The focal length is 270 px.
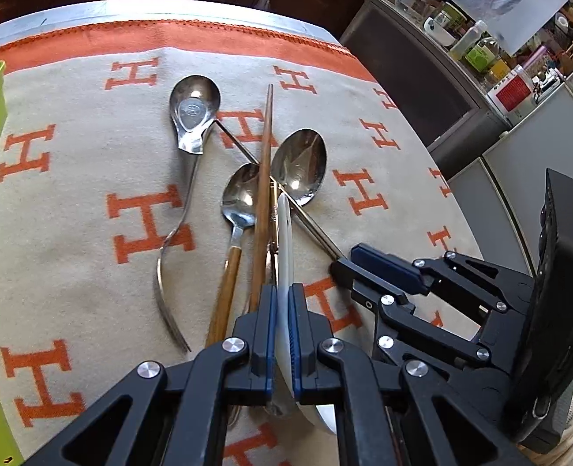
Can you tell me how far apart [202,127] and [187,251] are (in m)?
0.10

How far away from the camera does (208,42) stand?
24.4cm

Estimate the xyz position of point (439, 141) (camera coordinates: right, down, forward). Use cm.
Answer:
(41.6, -24.3, 62.2)

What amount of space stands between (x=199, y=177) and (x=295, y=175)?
6.6cm

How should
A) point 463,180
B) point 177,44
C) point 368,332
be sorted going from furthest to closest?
1. point 463,180
2. point 177,44
3. point 368,332

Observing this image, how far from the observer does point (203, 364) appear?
70 millimetres

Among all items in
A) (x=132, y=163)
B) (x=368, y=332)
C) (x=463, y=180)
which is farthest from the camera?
(x=463, y=180)

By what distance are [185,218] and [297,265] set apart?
7.6 cm

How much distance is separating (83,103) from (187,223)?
138mm

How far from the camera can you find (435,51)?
539 mm

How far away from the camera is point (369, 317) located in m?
0.18

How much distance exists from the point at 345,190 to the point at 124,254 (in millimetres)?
174

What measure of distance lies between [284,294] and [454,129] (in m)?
0.70

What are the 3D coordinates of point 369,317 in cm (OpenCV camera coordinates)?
(5.9, 6.0, 17.9)

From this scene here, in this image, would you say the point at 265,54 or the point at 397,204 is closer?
the point at 397,204

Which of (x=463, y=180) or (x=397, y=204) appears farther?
(x=463, y=180)

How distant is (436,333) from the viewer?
0.360ft

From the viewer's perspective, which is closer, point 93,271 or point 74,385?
point 74,385

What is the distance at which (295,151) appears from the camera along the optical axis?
19.1 centimetres

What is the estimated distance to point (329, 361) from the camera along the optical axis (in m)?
0.08

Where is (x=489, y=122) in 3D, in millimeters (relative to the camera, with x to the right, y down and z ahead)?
(510, -267, 495)

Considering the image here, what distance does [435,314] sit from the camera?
0.687 feet

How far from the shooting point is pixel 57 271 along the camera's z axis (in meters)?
0.11
